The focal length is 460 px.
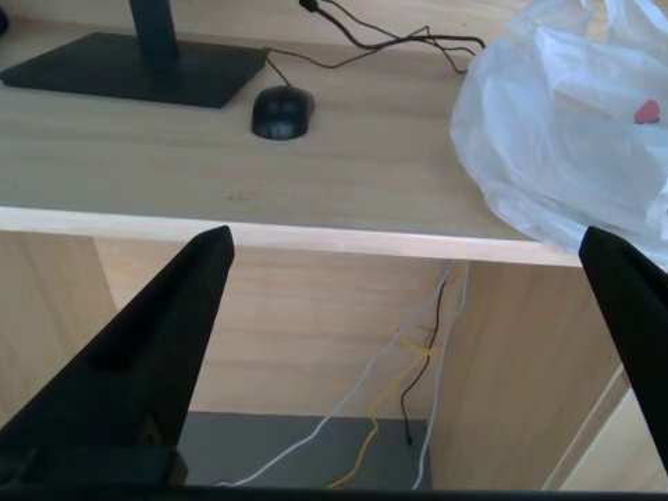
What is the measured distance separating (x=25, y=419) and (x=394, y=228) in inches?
8.87

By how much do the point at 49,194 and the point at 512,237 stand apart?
290 millimetres

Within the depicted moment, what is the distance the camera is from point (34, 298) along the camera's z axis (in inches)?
30.02

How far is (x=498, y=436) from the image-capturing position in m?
0.647

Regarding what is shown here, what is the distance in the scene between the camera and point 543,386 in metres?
0.514

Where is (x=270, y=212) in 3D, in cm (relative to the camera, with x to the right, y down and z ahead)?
(-3.9, -2.4, 29.2)

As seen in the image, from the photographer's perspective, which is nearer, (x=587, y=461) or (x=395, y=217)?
(x=395, y=217)

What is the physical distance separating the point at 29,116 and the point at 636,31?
541 mm

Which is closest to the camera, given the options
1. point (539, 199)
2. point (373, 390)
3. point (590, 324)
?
point (539, 199)

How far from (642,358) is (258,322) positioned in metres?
0.947

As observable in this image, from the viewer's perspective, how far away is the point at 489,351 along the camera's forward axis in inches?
27.65

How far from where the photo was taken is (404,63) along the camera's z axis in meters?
0.619

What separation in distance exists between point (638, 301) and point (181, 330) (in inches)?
3.96

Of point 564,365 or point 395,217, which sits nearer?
point 395,217

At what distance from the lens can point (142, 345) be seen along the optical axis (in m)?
0.089

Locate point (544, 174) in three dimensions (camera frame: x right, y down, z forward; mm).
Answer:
(128, -46, 265)

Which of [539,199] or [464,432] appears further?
[464,432]

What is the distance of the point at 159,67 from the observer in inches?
20.25

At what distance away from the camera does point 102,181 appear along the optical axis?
0.314 metres

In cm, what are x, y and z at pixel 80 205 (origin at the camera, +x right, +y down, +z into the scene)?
(-15.0, -2.7, 28.5)

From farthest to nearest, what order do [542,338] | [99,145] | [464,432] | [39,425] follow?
1. [464,432]
2. [542,338]
3. [99,145]
4. [39,425]

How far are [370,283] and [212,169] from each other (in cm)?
60.9

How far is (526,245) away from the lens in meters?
0.276
